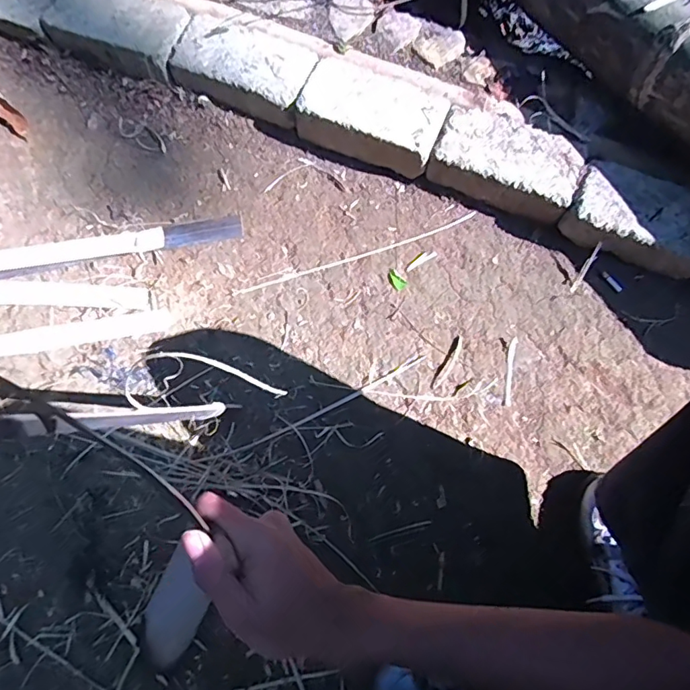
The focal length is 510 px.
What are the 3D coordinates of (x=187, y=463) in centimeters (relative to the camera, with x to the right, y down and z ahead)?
(-20.3, 15.3, 65.4)

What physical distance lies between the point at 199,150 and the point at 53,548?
603 mm

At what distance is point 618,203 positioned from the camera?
70.0 cm

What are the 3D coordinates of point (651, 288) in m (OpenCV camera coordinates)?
(0.445, -0.082, 0.732)

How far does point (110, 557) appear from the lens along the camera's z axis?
627 mm

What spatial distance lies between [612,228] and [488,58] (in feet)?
1.09

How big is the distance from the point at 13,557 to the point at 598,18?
3.409 ft

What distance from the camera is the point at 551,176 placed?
0.72 m

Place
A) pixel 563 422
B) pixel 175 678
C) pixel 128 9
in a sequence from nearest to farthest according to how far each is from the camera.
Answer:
pixel 175 678 → pixel 563 422 → pixel 128 9

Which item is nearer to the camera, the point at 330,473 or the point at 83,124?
the point at 330,473

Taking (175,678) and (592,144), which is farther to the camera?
(592,144)

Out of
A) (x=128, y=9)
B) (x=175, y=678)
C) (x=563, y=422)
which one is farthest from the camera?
(x=128, y=9)

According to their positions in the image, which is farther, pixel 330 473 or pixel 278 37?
pixel 278 37

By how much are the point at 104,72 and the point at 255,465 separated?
66.6 centimetres

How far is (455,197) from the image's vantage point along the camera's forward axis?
77.8cm

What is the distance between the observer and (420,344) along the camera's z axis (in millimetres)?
715

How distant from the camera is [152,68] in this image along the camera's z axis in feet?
2.54

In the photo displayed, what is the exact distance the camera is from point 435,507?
25.36 inches

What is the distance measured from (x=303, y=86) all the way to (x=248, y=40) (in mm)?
123

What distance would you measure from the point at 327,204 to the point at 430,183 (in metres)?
0.16

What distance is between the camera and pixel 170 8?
787 millimetres

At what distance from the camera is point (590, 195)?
2.318ft

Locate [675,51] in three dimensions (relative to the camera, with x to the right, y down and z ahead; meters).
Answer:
(0.416, -0.369, 0.640)
